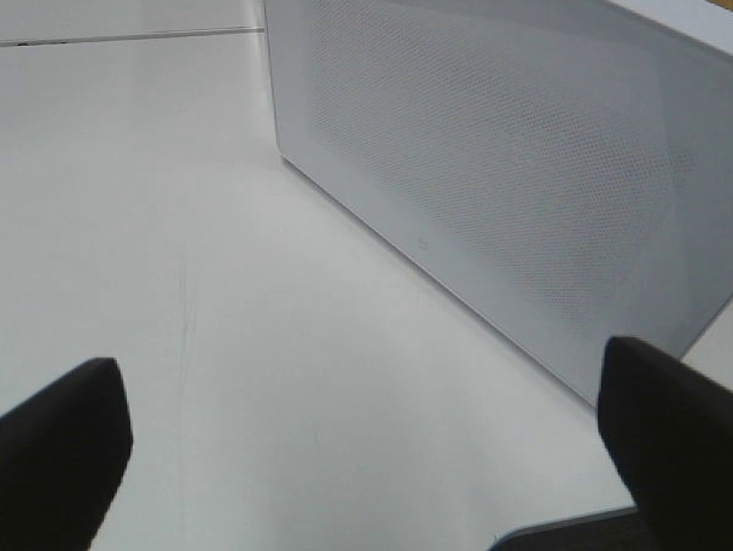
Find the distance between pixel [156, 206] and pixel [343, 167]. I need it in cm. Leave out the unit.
16.7
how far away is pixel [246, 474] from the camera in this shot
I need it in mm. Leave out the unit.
371
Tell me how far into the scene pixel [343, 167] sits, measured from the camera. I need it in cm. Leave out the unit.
46.8
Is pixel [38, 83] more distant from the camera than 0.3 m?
Yes
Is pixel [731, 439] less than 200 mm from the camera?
Yes
